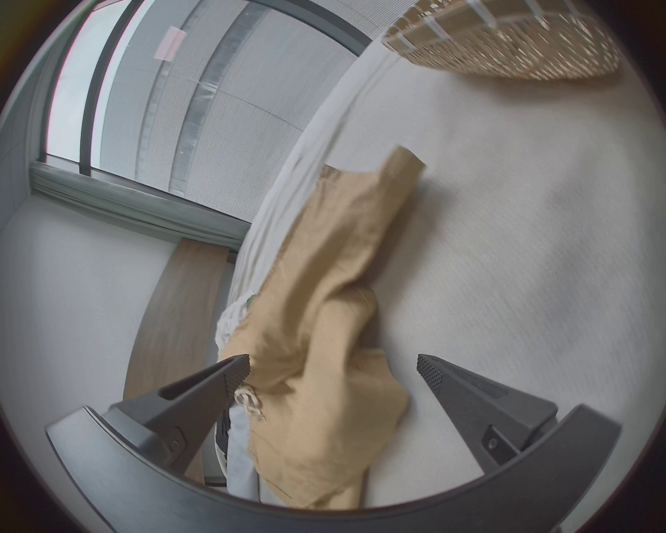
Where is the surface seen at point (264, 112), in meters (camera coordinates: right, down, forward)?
(-0.394, -0.901, 0.804)

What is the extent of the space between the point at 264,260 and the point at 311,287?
1.292 ft

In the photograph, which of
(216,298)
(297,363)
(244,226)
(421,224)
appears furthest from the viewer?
(244,226)

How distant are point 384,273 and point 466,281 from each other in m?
0.060

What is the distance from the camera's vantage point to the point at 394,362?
0.105 metres

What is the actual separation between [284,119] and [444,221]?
118.7 centimetres

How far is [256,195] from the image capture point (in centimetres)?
115.5

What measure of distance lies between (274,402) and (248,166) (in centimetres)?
124.7

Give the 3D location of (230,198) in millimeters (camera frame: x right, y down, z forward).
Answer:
(-719, -489, 1126)

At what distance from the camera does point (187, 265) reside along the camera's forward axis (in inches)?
39.71

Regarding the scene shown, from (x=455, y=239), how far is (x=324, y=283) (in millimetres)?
89

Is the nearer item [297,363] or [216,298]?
[297,363]

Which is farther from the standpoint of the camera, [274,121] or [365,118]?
[274,121]

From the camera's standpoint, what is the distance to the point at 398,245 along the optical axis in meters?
0.130

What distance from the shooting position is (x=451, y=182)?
0.333 feet

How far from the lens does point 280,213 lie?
46.7cm

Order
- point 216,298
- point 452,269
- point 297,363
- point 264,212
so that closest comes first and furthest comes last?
point 452,269 < point 297,363 < point 264,212 < point 216,298

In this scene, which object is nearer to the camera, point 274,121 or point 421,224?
point 421,224

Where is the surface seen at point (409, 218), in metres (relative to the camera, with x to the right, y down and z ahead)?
(0.058, -0.037, 0.127)

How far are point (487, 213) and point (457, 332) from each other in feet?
0.221

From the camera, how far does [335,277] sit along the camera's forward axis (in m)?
0.119

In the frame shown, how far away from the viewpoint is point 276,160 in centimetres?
102.0

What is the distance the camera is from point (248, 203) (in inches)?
46.52
